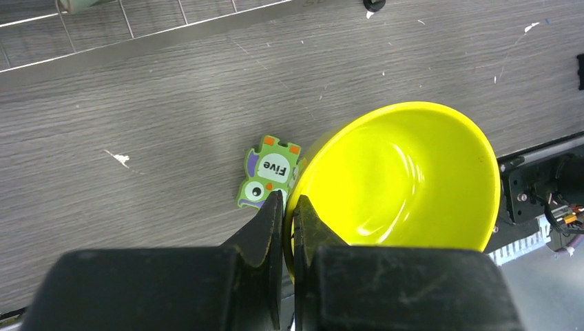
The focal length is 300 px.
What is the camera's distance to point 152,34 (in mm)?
252

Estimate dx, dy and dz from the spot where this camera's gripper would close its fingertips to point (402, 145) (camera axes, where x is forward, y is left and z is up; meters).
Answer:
(0.020, -0.066, 0.030)

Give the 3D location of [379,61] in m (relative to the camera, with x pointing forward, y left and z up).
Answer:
(0.316, -0.094, 0.112)

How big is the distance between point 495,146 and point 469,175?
0.892 ft

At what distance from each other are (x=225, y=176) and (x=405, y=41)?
24.1 cm

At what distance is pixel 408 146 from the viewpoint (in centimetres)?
16.8

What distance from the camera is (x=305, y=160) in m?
0.13

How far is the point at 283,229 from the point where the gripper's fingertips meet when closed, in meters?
0.04

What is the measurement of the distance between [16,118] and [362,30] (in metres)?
0.32

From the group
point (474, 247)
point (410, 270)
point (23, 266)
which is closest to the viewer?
point (410, 270)

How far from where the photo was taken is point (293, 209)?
0.12m

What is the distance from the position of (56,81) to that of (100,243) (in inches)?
5.37

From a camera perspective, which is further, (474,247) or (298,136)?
(298,136)

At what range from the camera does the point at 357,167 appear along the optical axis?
173 mm

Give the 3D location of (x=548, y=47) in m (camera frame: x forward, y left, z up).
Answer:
(0.385, -0.336, 0.156)

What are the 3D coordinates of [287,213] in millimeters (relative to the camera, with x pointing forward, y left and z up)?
(115, 2, -18)

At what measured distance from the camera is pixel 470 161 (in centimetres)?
14.9

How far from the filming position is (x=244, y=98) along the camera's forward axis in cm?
27.8

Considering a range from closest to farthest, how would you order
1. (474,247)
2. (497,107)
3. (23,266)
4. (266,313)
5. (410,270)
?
(410,270) < (266,313) < (474,247) < (23,266) < (497,107)

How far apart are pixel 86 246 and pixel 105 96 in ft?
0.41

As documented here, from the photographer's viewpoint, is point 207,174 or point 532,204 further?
point 532,204

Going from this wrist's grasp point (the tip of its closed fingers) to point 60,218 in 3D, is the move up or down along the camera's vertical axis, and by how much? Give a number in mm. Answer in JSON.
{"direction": "down", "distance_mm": 24}

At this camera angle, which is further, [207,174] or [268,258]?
[207,174]

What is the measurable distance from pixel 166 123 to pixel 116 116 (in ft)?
0.13

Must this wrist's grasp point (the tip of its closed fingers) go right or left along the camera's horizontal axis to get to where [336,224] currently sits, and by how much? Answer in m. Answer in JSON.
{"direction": "right", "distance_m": 0.029}

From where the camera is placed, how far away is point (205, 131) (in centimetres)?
27.0

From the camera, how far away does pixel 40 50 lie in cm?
23.0
